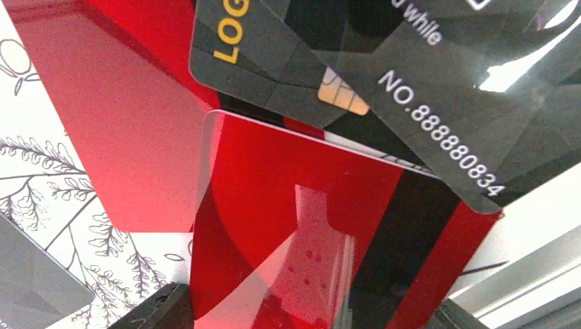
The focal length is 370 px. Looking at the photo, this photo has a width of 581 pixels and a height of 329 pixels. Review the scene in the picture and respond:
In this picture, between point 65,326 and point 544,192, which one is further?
point 65,326

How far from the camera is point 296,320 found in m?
0.088

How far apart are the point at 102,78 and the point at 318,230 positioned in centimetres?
5.0

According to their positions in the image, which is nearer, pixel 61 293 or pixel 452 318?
pixel 452 318

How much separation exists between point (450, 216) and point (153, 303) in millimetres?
63

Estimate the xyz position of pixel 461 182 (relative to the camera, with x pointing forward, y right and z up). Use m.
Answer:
(0.061, 0.028, -0.003)

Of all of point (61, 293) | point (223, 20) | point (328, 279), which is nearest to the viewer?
point (223, 20)

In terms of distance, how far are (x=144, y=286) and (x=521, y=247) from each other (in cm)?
8.8

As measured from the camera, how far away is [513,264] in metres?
0.088

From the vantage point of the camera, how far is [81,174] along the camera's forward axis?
0.082 m

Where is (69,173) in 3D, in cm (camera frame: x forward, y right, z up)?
(8.3, -5.0, -0.2)

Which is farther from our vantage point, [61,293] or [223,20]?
[61,293]

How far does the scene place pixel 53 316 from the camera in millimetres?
114

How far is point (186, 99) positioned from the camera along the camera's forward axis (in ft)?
0.218

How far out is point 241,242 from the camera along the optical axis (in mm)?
80

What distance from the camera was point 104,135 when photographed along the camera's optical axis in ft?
0.246

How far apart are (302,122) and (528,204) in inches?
1.60

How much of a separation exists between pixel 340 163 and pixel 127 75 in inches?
1.64

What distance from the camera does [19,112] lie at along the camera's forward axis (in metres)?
0.078

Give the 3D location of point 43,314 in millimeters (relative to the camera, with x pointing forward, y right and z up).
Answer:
(115, -78, -47)

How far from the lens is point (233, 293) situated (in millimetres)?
88

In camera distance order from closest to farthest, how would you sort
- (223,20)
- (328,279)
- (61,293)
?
(223,20) → (328,279) → (61,293)

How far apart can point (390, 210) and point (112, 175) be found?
0.191ft
